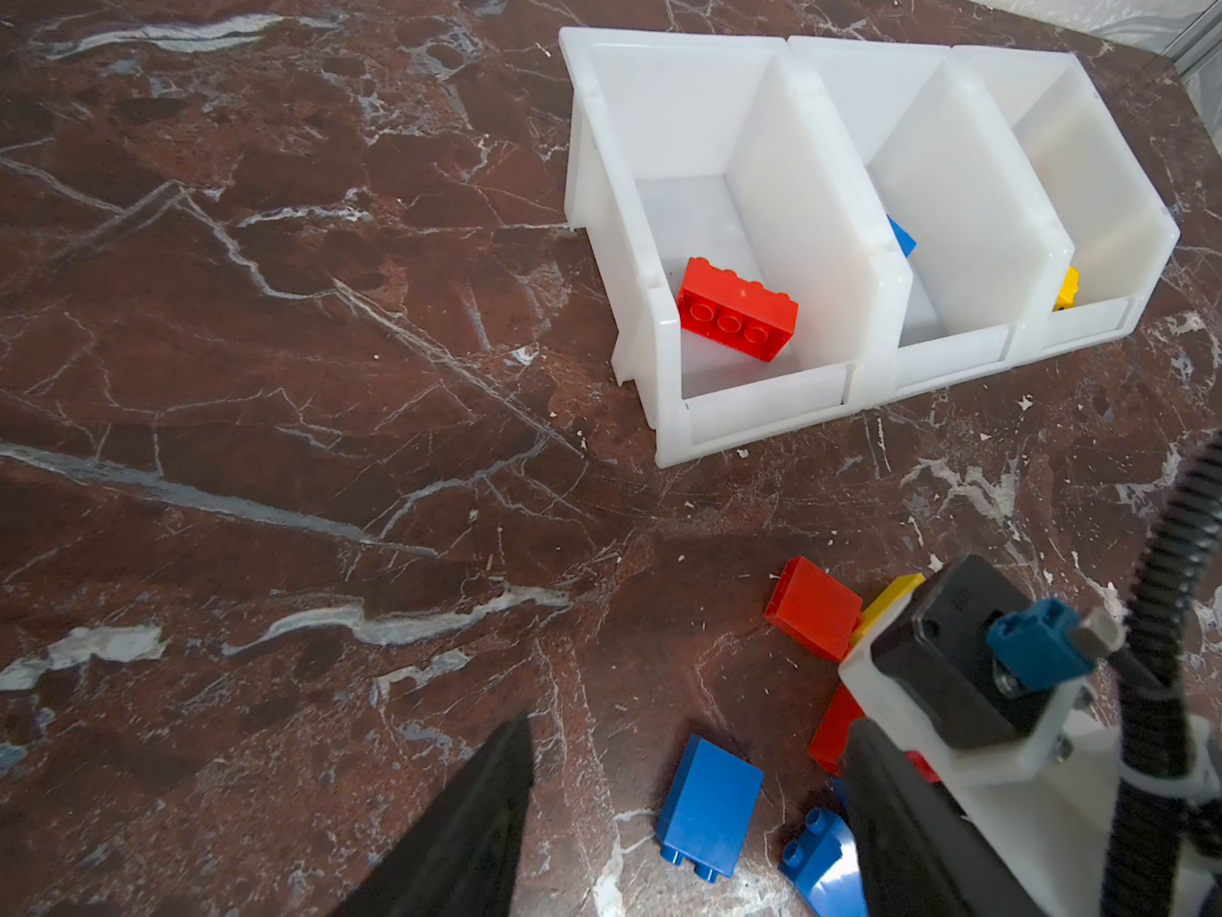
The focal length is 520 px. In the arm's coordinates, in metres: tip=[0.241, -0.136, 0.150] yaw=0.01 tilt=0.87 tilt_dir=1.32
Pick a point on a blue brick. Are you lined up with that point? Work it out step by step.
Blue brick: pixel (703, 826)
Spot straight below the gripper: (586, 704)
Gap right in the image ≈ 0.047 m
Gap up in the image ≈ -0.041 m
Image right, in the arm's axes = (cos(yaw), sin(yaw)) = (cos(0.01), sin(0.01)) = (1.000, 0.010)
Image up, in the arm's axes = (-sin(yaw), cos(yaw)) = (-0.010, 1.000)
Move = gap right × image right + gap up × image up = 0.047 × (1.000, 0.010) + (-0.041) × (-0.010, 1.000) = (0.047, -0.041) m
Goal = tip + move = (0.241, -0.136) + (0.047, -0.041) = (0.288, -0.177) m
Distance to move = √(0.047² + (-0.041)²) = 0.062 m
Lined up (within 0.02 m)? 0.062 ≥ 0.02, so no
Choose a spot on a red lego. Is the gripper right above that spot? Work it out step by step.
Red lego: pixel (728, 307)
Spot straight below the gripper: (586, 704)
Gap right in the image ≈ 0.056 m
Gap up in the image ≈ 0.175 m
Image right, in the arm's axes = (cos(yaw), sin(yaw)) = (cos(0.01), sin(0.01)) = (1.000, 0.010)
Image up, in the arm's axes = (-sin(yaw), cos(yaw)) = (-0.010, 1.000)
Move = gap right × image right + gap up × image up = 0.056 × (1.000, 0.010) + 0.175 × (-0.010, 1.000) = (0.054, 0.176) m
Goal = tip + move = (0.241, -0.136) + (0.054, 0.176) = (0.295, 0.040) m
Distance to move = √(0.054² + 0.176²) = 0.184 m
Lined up (within 0.02 m)? 0.184 ≥ 0.02, so no
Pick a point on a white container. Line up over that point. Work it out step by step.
White container: pixel (952, 176)
Spot straight below the gripper: (586, 704)
Gap right in the image ≈ 0.201 m
Gap up in the image ≈ 0.280 m
Image right, in the arm's axes = (cos(yaw), sin(yaw)) = (cos(0.01), sin(0.01)) = (1.000, 0.010)
Image up, in the arm's axes = (-sin(yaw), cos(yaw)) = (-0.010, 1.000)
Move = gap right × image right + gap up × image up = 0.201 × (1.000, 0.010) + 0.280 × (-0.010, 1.000) = (0.198, 0.282) m
Goal = tip + move = (0.241, -0.136) + (0.198, 0.282) = (0.439, 0.146) m
Distance to move = √(0.198² + 0.282²) = 0.345 m
Lined up before moving (within 0.02 m)? 0.345 ≥ 0.02, so no
